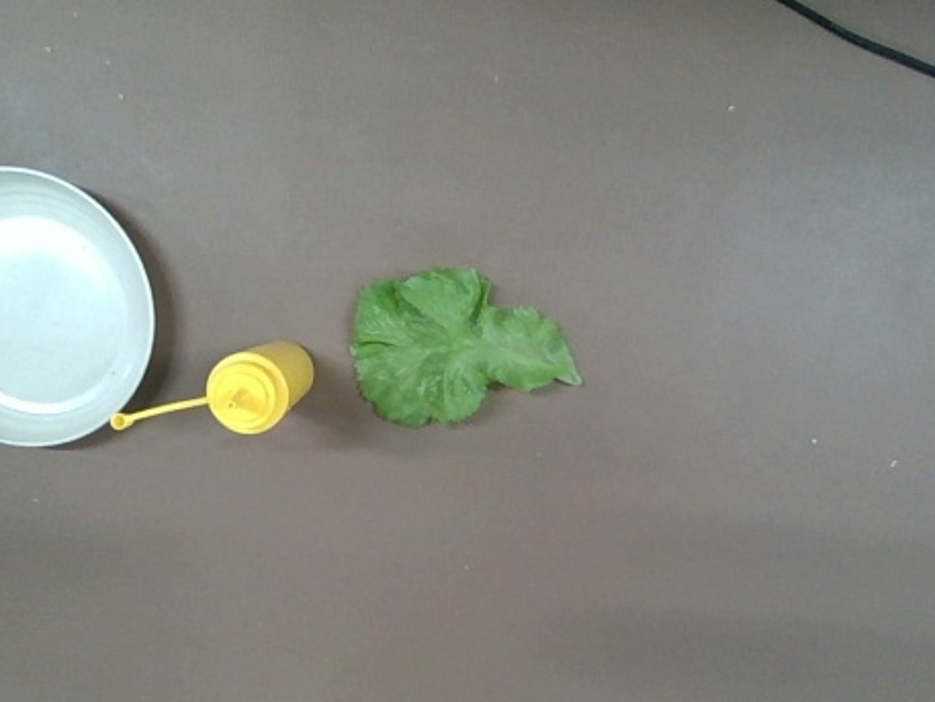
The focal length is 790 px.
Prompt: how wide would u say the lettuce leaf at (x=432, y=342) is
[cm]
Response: Close to 10.3 cm.

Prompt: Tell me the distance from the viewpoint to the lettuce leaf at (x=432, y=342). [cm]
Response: 58.2 cm.

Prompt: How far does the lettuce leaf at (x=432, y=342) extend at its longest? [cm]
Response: around 14.9 cm

